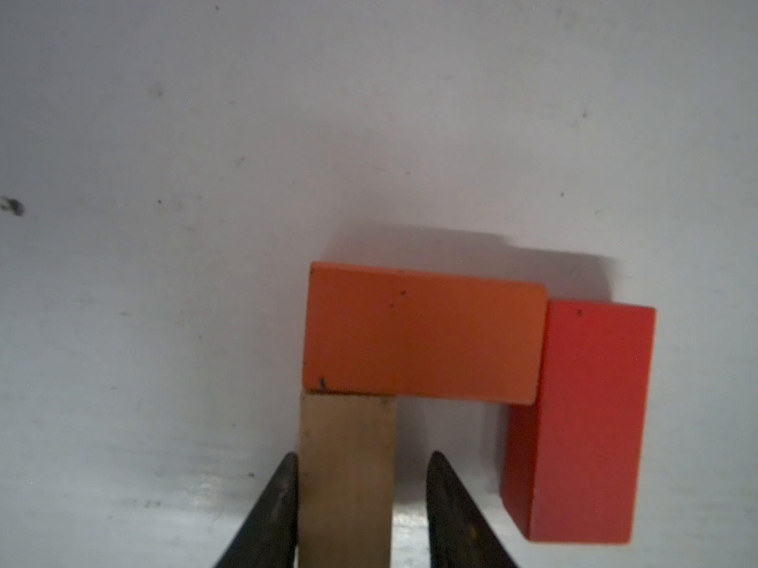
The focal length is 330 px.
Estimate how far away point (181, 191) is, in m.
0.087
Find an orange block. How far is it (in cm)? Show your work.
Position in the image: (423, 333)
Opposite edges: (305, 326), (541, 348)
Span in pixels = √((541 − 305)² + (348 − 326)²) = 237 px
Actual span ≈ 5.7 cm
Depth = focal length × actual span ÷ span in pixels = 330 × 5.7 ÷ 237 = 7.9 cm
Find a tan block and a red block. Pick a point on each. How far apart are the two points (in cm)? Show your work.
Tan block: pixel (345, 482), depth ≈ 8.1 cm
Red block: pixel (584, 425), depth ≈ 8.1 cm
Difference in the image plane ≈ 6.1 cm
Depth difference = 8.1 − 8.1 = 0.0 cm
Total distance = √(difference in the image plane² + depth difference²) = √(6.1² + 0.0²) = 6.1 cm
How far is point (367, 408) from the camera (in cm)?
8.0
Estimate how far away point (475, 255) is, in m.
0.092
